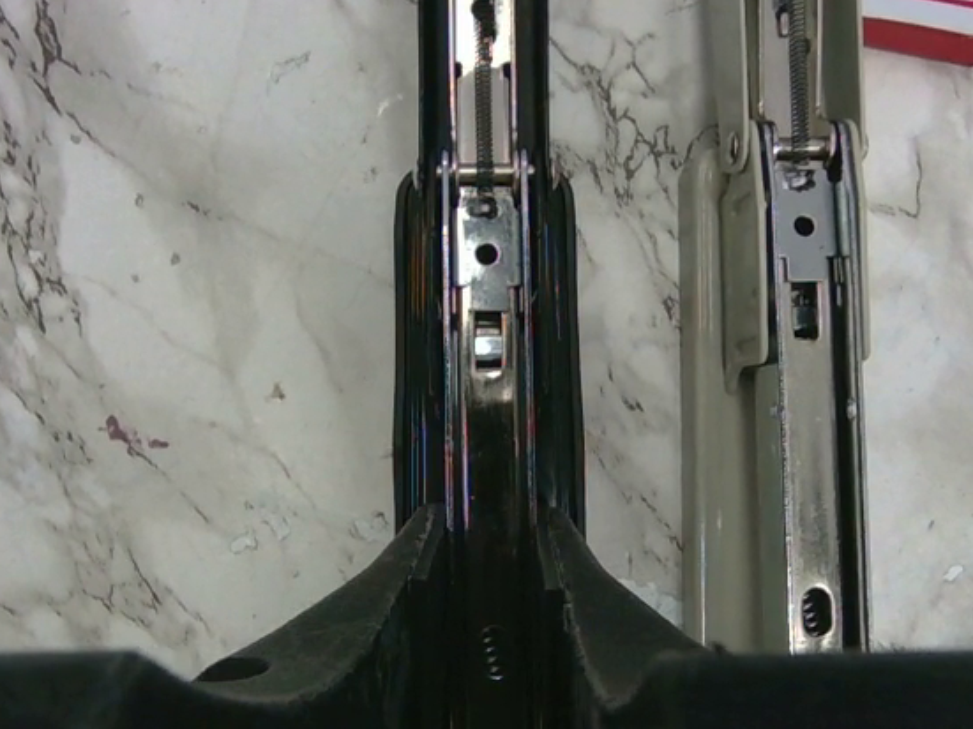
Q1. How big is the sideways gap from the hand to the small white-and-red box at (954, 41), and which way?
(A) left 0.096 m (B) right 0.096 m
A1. B

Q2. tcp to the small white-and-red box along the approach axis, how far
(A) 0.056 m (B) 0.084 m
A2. B

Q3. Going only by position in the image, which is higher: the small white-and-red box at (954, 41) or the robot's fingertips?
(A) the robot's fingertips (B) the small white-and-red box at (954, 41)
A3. B

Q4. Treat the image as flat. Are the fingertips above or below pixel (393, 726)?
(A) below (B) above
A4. B

